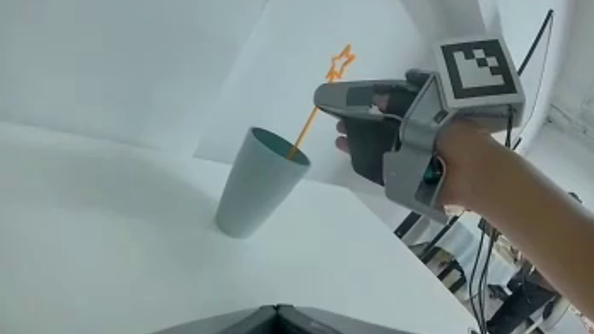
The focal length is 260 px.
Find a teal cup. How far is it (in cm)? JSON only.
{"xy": [260, 183], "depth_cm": 27.2}
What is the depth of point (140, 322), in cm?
17.1
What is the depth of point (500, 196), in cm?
17.3
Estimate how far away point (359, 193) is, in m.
1.180
